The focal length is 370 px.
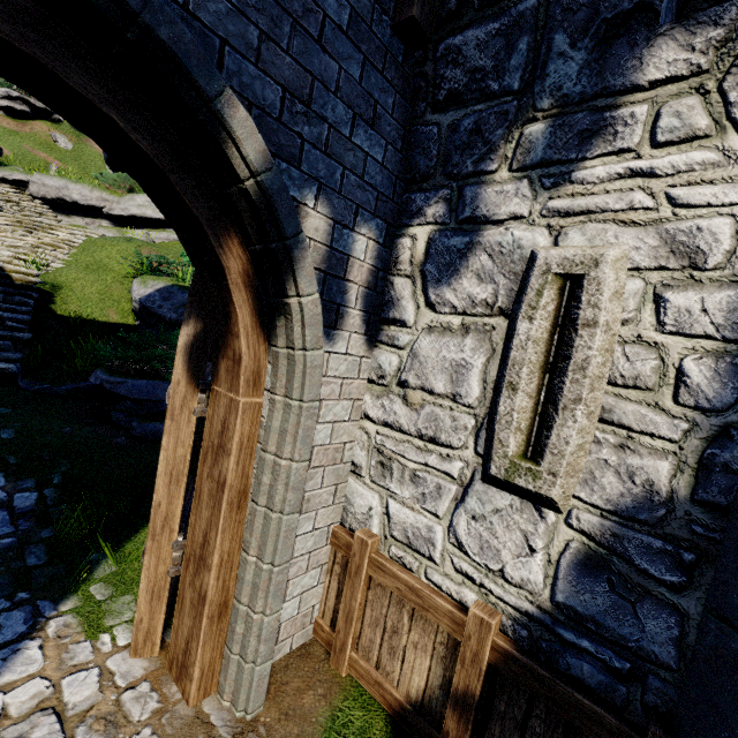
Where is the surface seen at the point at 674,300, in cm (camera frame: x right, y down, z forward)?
(157, -35, 189)

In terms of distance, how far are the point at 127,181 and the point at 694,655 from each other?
2296 centimetres

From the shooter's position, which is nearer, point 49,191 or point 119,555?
point 119,555

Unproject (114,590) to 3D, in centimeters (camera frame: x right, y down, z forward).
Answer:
(-234, 204, 339)

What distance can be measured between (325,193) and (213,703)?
3616mm

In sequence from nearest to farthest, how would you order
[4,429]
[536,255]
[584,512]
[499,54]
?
[584,512] → [536,255] → [499,54] → [4,429]

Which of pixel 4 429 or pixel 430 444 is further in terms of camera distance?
pixel 4 429

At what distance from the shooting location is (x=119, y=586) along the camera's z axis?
136 inches

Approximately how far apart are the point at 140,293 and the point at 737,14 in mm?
12550

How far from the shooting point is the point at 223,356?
97.9 inches

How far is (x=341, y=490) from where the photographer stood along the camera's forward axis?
3.21 m

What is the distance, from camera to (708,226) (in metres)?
1.83

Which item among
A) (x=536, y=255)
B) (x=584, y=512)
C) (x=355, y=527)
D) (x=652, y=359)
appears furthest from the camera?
(x=355, y=527)

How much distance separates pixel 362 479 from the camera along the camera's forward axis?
10.3 ft

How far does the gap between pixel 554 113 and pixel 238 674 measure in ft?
13.9

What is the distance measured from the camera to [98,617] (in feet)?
10.1

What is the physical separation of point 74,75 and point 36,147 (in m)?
27.6

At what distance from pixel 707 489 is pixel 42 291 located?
14.1 meters

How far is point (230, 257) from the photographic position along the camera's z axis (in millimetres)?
2137

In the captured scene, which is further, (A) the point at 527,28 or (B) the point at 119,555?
(B) the point at 119,555

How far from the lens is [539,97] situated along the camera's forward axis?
7.70 feet

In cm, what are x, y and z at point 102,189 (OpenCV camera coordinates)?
(-1250, -840, 1728)

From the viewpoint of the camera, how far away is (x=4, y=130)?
64.1 feet
